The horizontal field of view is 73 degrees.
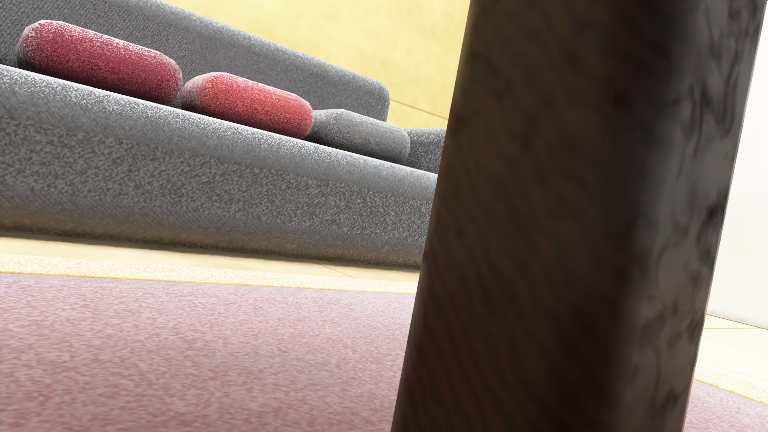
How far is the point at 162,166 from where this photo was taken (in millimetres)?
1375

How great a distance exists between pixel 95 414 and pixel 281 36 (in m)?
2.543

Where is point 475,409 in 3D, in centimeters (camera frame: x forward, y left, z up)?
(26.8, -4.7, -10.0)

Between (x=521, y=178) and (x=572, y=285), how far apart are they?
59 millimetres

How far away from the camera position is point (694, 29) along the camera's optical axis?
0.240 metres

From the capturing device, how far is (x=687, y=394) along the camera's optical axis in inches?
11.30

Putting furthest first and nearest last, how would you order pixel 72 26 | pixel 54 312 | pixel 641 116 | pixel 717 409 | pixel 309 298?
pixel 72 26
pixel 309 298
pixel 717 409
pixel 54 312
pixel 641 116

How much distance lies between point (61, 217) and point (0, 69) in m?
0.360

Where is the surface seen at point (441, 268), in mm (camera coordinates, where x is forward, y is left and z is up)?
(301, -33, -30)

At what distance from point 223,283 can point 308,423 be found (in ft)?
2.132

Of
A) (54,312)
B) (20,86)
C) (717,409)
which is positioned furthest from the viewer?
(20,86)

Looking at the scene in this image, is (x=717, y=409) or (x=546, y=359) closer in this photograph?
(x=546, y=359)

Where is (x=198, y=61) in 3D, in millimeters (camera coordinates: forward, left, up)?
(2002, 714, 595)

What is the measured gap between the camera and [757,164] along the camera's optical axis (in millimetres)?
2399

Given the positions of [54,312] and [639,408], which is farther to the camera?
[54,312]

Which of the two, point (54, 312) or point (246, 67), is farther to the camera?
point (246, 67)

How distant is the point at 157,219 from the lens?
54.82 inches

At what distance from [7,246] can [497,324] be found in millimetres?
1222

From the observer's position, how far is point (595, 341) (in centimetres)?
23.7

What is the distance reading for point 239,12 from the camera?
2.561 meters

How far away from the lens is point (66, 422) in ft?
1.354

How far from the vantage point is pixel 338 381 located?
24.28 inches

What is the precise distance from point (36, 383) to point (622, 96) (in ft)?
1.721
